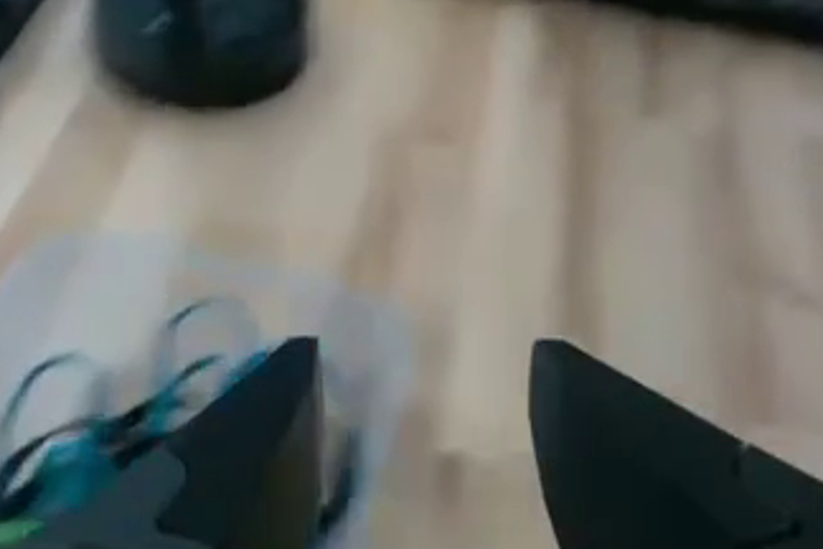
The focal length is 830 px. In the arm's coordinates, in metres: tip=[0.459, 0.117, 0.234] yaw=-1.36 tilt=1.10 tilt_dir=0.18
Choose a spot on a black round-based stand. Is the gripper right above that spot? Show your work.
Black round-based stand: pixel (204, 44)
Spot straight below the gripper: below the image
Offset right in the image: about -0.081 m
Offset up in the image: about 0.314 m
Image right, in the arm's axes = (cos(yaw), sin(yaw)) = (cos(-1.36), sin(-1.36)) = (0.209, -0.978)
Image up, in the arm's axes = (-sin(yaw), cos(yaw)) = (0.978, 0.209)
Move = offset right * image right + offset up * image up = -0.081 * (0.209, -0.978) + 0.314 * (0.978, 0.209) = (0.290, 0.145) m
Target = tip + move = (0.459, 0.117) + (0.290, 0.145) = (0.749, 0.262) m
Distance to move = sqrt(0.290^2 + 0.145^2) = 0.324 m
Lined up (within 0.02 m)? 0.324 >= 0.02, so no
